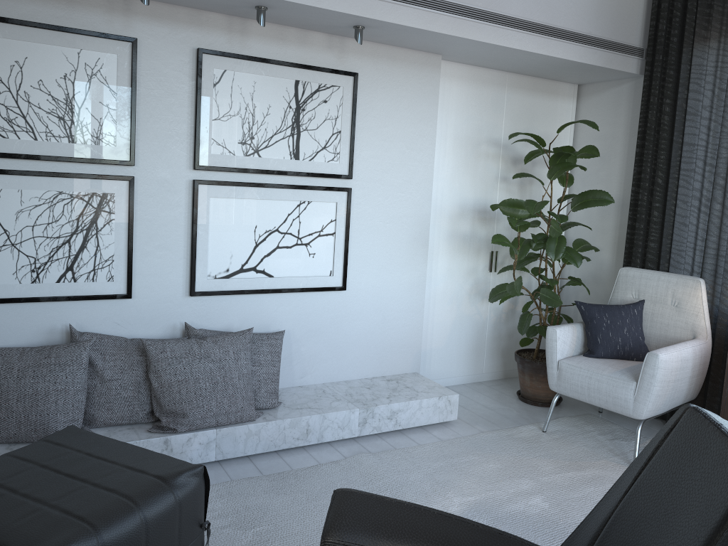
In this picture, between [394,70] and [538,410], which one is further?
[538,410]

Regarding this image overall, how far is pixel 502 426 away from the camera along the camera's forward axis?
3204 millimetres

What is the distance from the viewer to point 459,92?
141 inches

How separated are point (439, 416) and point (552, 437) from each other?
560 millimetres

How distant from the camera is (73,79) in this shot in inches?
98.2

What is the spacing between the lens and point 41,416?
2334 mm

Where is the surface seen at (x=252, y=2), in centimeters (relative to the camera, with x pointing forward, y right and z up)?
(256, -45, 100)

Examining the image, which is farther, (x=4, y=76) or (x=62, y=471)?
(x=4, y=76)

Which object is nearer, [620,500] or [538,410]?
[620,500]

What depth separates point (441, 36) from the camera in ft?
9.67

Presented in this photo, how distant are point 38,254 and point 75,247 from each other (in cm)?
14

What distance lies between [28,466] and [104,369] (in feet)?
2.77

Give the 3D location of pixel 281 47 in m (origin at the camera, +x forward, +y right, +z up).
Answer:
(2.92, -0.38, 0.92)

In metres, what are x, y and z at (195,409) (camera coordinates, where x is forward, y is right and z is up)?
(2.53, -0.67, -0.65)

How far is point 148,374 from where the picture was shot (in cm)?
260

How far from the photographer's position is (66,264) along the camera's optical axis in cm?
256

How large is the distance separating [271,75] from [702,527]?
2.48 metres

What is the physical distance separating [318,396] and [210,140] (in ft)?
4.26

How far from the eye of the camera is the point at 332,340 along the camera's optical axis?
323 cm

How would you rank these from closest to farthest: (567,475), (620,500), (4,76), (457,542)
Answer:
1. (620,500)
2. (457,542)
3. (4,76)
4. (567,475)

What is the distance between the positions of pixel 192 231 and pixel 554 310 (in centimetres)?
206

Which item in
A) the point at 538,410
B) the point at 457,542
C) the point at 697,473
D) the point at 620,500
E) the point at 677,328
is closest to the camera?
the point at 697,473

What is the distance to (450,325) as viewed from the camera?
374 cm
